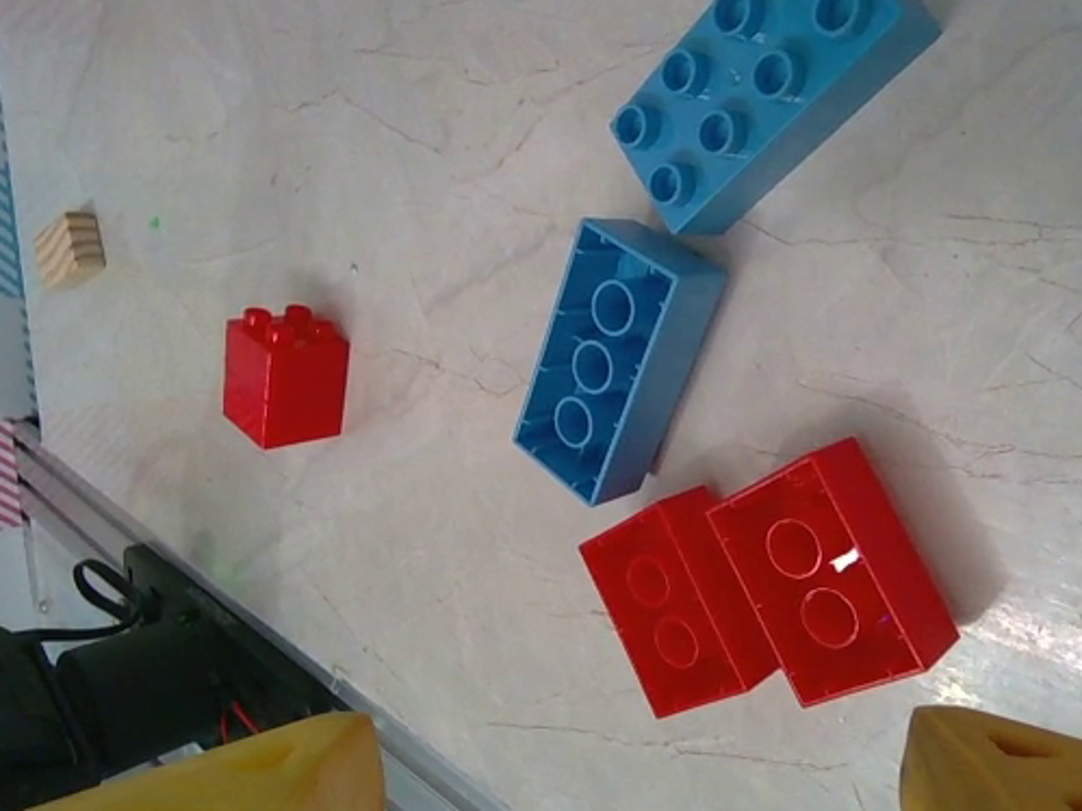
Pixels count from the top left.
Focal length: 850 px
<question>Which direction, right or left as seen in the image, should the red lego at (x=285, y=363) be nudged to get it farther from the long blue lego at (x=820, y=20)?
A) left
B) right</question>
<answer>A</answer>
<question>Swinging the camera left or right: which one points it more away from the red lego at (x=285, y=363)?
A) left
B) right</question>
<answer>B</answer>
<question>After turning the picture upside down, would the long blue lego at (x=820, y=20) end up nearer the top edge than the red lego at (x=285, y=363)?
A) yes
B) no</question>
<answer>B</answer>
